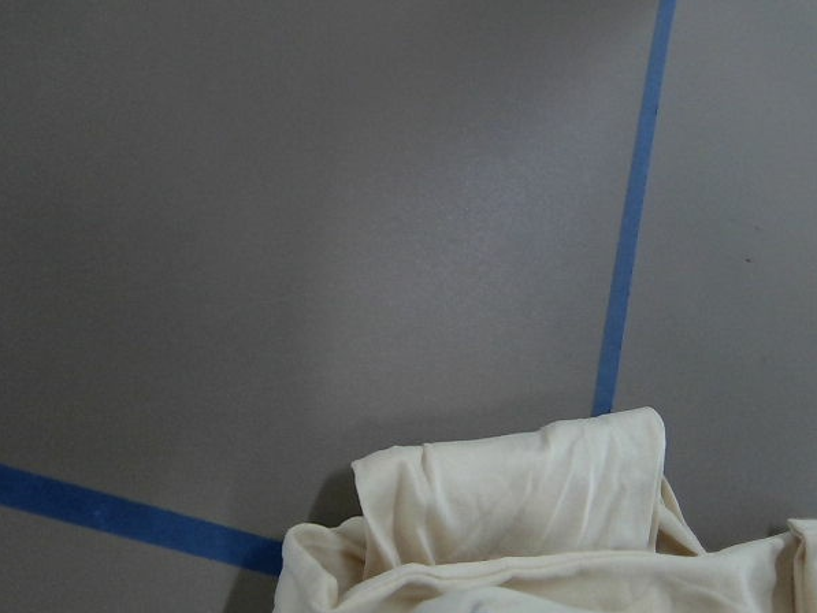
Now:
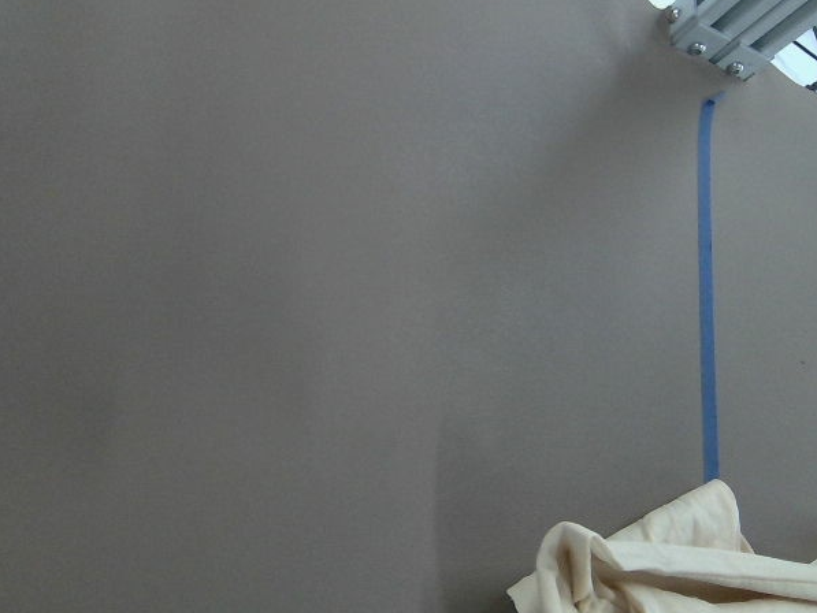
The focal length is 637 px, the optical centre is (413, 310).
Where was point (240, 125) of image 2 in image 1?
out of view
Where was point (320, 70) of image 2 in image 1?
out of view
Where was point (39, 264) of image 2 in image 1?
out of view
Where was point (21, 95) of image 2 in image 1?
out of view
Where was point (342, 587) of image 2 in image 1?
[81, 382]
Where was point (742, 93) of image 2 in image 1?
out of view
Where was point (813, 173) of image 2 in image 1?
[795, 62]
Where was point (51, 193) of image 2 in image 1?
out of view
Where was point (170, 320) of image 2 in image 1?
out of view
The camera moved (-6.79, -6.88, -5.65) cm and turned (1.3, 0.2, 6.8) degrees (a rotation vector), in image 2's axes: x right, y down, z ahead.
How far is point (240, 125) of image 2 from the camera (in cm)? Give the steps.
Match in image 1: out of view, so can't triangulate
Depth: about 28.1 cm
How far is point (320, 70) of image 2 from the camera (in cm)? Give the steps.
Match in image 1: out of view, so can't triangulate
Depth: about 30.4 cm
